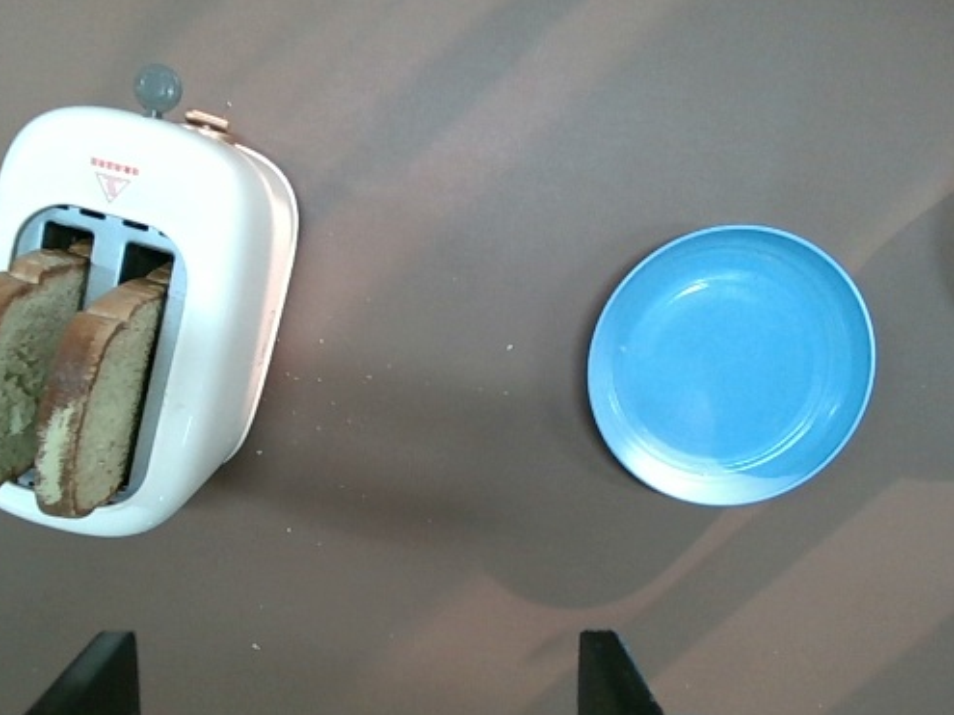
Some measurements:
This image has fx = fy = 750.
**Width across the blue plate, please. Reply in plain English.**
Around 201 millimeters, I'd say.

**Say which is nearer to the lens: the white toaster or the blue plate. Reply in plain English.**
The white toaster.

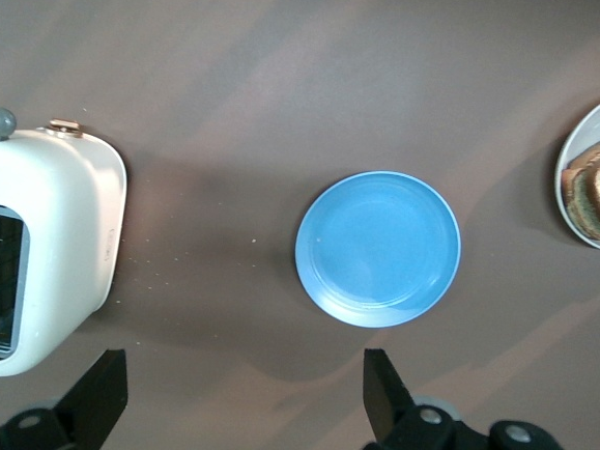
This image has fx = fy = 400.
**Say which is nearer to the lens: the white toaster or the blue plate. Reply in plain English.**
The white toaster.

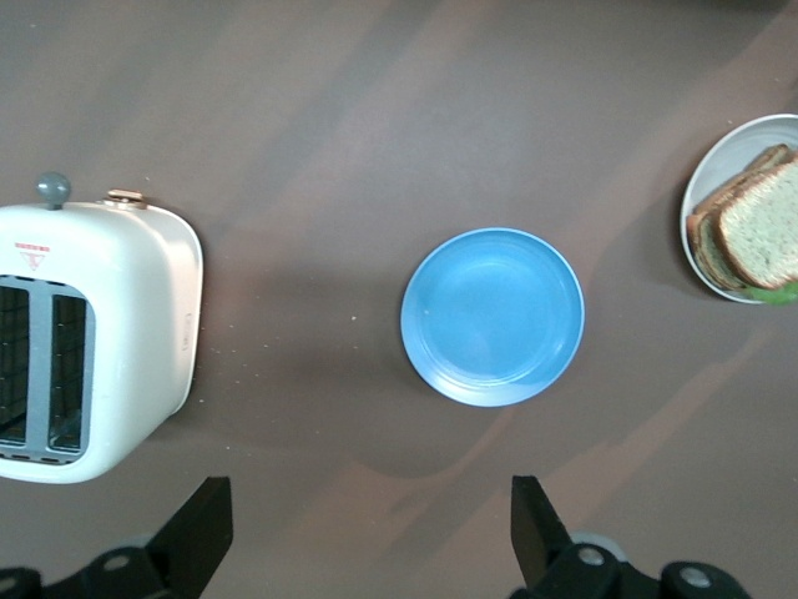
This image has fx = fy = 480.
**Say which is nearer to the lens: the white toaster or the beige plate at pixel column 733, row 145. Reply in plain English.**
The white toaster.

